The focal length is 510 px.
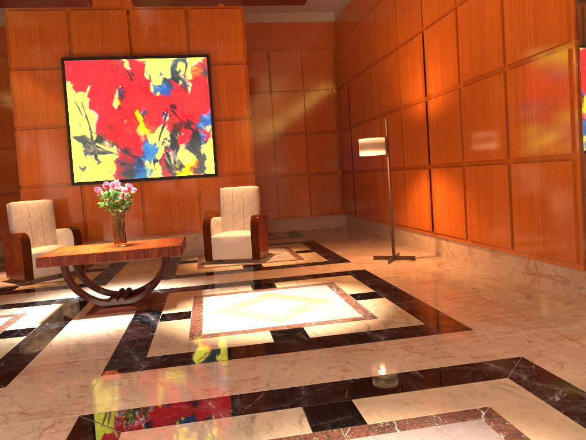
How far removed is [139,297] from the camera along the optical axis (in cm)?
439

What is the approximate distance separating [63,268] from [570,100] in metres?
4.19

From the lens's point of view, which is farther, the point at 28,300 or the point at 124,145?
the point at 124,145

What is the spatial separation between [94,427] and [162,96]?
218 inches

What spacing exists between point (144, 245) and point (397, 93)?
4.03 metres

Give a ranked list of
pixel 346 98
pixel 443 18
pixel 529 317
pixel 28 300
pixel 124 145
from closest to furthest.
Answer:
pixel 529 317 < pixel 28 300 < pixel 443 18 < pixel 124 145 < pixel 346 98

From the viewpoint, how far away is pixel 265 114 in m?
9.64

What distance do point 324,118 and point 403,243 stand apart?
11.8 feet

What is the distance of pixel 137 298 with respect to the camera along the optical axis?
14.4 feet

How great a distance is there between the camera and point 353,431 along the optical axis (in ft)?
6.85

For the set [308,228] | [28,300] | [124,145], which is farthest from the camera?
[308,228]

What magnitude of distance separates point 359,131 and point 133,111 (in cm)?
369

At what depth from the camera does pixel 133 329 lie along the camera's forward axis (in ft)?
12.4

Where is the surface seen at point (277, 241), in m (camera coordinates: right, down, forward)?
(-0.26, 0.69, 8.41)

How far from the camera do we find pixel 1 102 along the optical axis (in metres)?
8.89

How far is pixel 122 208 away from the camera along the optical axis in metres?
4.52

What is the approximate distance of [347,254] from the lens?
659 cm

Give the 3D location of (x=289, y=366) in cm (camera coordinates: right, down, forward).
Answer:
(-2, 93, 284)

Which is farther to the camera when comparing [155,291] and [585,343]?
[155,291]

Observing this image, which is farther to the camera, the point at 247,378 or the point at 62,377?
the point at 62,377

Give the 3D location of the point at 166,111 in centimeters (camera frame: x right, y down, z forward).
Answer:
(-179, -124, 715)

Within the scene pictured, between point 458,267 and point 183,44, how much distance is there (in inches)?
189

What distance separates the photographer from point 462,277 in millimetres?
4811
